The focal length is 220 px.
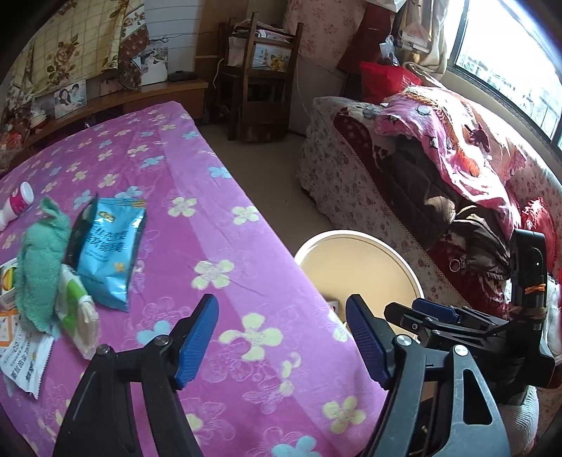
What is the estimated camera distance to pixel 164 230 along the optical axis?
0.224 meters

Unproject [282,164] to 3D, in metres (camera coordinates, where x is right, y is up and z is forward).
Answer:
(0.015, 0.454, 1.224)

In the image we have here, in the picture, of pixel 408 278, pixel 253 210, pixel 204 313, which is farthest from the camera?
pixel 408 278

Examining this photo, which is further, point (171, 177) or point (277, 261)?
point (171, 177)

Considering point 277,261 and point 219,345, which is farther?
point 277,261

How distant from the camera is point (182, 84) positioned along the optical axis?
0.985m

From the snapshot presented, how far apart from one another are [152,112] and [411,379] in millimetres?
741

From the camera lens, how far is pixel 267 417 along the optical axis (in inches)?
5.02

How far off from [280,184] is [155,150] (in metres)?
0.799

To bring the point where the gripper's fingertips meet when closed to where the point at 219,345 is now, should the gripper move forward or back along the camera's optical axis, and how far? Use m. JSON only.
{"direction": "forward", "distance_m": 0.029}

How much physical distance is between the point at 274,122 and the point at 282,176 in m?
0.486

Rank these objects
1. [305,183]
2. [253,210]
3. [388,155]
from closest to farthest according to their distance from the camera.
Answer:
[253,210]
[388,155]
[305,183]

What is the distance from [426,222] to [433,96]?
445mm

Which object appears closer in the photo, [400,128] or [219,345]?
[219,345]

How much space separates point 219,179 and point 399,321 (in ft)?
0.951

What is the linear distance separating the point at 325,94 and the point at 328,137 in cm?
86.5

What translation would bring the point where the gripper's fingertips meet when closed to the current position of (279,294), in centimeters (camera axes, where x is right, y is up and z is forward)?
(-0.1, -1.6, 7.3)

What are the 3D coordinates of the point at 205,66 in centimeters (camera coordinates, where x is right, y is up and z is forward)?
(-55.7, 130.5, 114.0)

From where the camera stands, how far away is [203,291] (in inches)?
7.43

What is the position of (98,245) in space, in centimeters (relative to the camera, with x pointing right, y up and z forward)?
(-18.4, -0.4, 16.1)

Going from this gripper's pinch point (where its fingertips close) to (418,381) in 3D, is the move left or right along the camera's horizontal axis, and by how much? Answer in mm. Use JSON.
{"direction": "right", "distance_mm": 46}

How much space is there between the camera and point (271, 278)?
0.213 metres

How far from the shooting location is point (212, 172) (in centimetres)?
31.2

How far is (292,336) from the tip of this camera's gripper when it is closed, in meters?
0.069

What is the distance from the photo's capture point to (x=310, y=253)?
376 millimetres

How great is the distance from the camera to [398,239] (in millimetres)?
612

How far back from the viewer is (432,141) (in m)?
0.426
